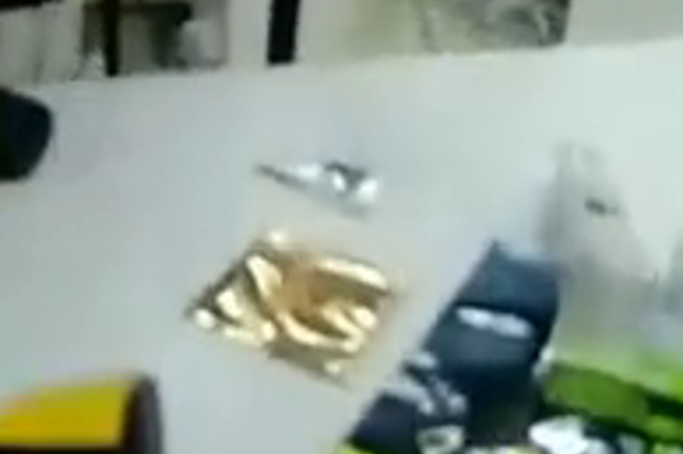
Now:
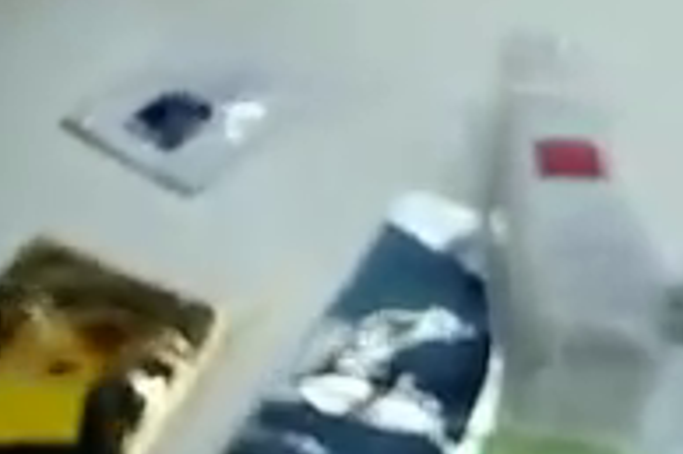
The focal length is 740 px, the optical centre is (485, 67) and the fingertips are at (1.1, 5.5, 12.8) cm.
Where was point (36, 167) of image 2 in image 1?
[248, 192]
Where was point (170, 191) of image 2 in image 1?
[347, 212]
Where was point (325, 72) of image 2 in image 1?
[433, 159]
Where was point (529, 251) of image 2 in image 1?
[590, 243]
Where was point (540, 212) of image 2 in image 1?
[594, 228]
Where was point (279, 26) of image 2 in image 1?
[395, 131]
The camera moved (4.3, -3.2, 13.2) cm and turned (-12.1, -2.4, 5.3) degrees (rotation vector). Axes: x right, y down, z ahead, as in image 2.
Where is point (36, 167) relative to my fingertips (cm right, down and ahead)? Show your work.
Match in image 1: (248, 192)
Lens distortion: too large to triangulate
Depth by eye ≈ 18.6 cm
Right of the camera ≈ -13.1 cm
Down from the camera ≈ 2.9 cm
From the fingertips = (right, down, depth) - fingertips = (-13.1, 2.9, 18.6) - (1.1, 5.5, 12.8) = (-14.2, -2.6, 5.8) cm
Between the fingers? no
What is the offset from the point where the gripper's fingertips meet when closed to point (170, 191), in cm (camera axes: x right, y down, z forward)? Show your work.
Match in image 1: (347, 212)
Lens distortion: too large to triangulate
Depth by eye ≈ 18.5 cm
Right of the camera ≈ -8.5 cm
Down from the camera ≈ 3.4 cm
From the fingertips = (right, down, depth) - fingertips = (-8.5, 3.4, 18.5) - (1.1, 5.5, 12.8) = (-9.6, -2.1, 5.7) cm
Between the fingers? no
